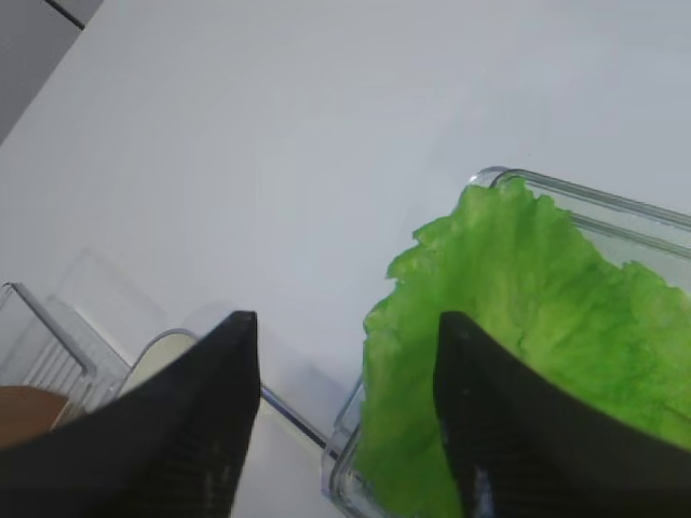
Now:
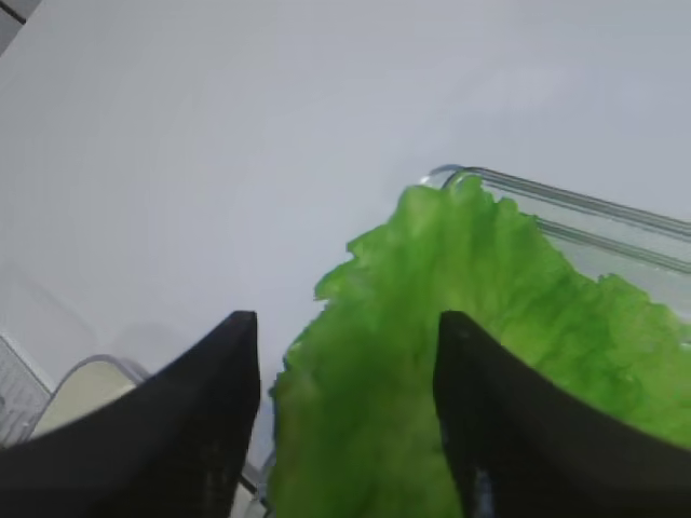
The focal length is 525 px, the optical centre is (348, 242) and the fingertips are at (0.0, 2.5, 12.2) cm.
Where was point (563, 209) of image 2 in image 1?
[593, 206]
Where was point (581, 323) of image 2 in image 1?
[606, 302]
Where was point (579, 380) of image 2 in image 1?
[601, 350]
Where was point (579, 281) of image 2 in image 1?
[605, 267]
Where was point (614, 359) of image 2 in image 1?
[635, 333]
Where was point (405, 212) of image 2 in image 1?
[464, 207]
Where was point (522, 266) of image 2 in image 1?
[556, 253]
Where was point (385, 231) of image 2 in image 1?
[450, 222]
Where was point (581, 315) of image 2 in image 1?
[606, 296]
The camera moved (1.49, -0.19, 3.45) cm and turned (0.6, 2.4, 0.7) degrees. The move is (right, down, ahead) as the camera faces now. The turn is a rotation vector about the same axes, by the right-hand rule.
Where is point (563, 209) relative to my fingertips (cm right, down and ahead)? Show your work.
Match in image 1: (593, 206)
Lens distortion: small
With the camera's turn undone = (593, 206) rotated by (-0.6, -2.4, -0.7) degrees = (566, 209)
Disparity in x = 566 - 563 = 3 px, too small to triangulate
Depth ≈ 21.2 cm
Right of the camera = (x - centre x) * depth / focal length = (563 - 348) * 21.2 / 525 = 8.7 cm
Down from the camera = (y - centre y) * depth / focal length = (209 - 242) * 21.2 / 525 = -1.3 cm
Offset = (right, down, depth) - fingertips = (8.7, -1.3, 21.2) - (0.0, 2.5, 12.2) = (8.7, -3.8, 9.0) cm
If I closed now, would that point be between the fingertips? no
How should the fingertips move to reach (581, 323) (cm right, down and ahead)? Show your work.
Match in image 1: (606, 302)
Lens distortion: small
With the camera's turn undone = (606, 302) rotated by (-0.6, -2.4, -0.7) degrees = (580, 303)
Disparity in y = 303 - 323 = -20 px
Pixels from centre = 303 - 242 = 61 px
Depth = (focal length * move down - pixels from centre * move ahead) / disparity = (525 * (-0.19) - 61 * 3.45) / (-20) = (-99.75 - 210.45) / (-20) = -310.2 / (-20) = 15.5 cm
Right of the camera = (x - centre x) * depth / focal length = (581 - 348) * 15.5 / 525 = 6.9 cm
Down from the camera = (y - centre y) * depth / focal length = (323 - 242) * 15.5 / 525 = 2.4 cm
Offset = (right, down, depth) - fingertips = (6.9, 2.4, 15.5) - (0.0, 2.5, 12.2) = (6.9, -0.1, 3.3) cm
If I closed now, would that point be between the fingertips? no
